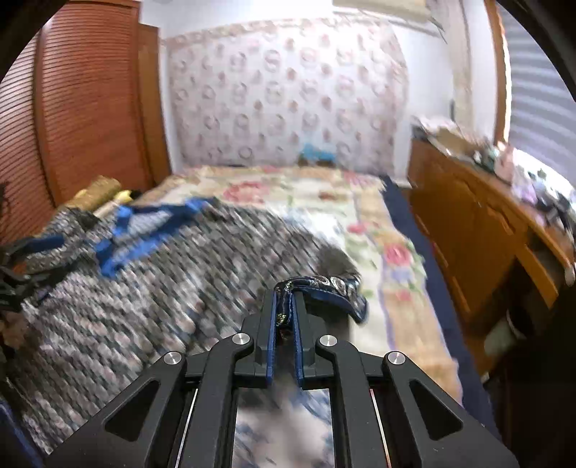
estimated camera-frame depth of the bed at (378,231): 0.81 meters
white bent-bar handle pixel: No white bent-bar handle in view
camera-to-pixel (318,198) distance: 1.05 meters
